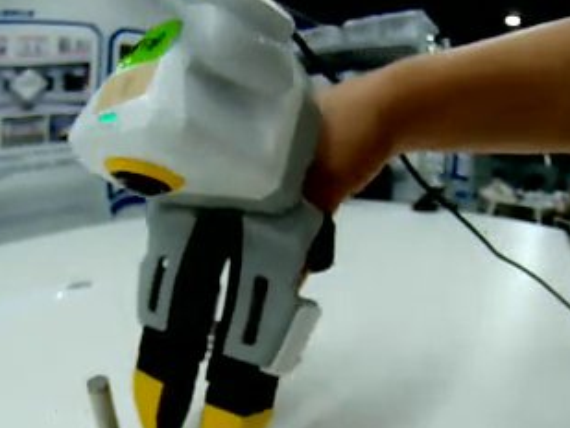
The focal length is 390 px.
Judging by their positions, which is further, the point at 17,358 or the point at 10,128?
the point at 10,128

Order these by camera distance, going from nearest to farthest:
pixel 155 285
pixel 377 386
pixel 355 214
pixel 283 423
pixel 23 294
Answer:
pixel 155 285 < pixel 283 423 < pixel 377 386 < pixel 23 294 < pixel 355 214

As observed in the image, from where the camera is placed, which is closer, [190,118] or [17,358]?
[190,118]

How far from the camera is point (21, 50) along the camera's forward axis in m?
1.65

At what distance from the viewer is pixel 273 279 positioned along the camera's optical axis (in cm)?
14.5

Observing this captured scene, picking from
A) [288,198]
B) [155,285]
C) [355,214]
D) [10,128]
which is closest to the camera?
[288,198]

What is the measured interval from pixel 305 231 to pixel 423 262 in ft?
1.81

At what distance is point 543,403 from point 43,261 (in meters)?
0.77

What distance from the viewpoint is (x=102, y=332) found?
0.33 m

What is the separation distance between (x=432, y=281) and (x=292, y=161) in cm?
45.9

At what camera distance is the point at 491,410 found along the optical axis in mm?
217

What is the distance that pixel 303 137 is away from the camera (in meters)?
0.14

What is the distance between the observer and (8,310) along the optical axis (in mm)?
377

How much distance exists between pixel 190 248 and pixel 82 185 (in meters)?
1.09

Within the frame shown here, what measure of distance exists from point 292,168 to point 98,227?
99.5cm

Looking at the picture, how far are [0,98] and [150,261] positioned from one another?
2110 millimetres

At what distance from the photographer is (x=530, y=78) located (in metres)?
0.16

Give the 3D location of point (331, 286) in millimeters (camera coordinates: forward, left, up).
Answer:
(488, -59, -91)

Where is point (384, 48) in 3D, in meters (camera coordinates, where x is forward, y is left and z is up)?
(2.349, -0.639, 1.103)

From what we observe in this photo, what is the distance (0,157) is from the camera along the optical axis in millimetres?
1643

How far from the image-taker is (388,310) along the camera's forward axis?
1.345 feet

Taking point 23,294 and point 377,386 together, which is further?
point 23,294

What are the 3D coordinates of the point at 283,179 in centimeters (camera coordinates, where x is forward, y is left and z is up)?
(13.2, 0.1, 1.2)
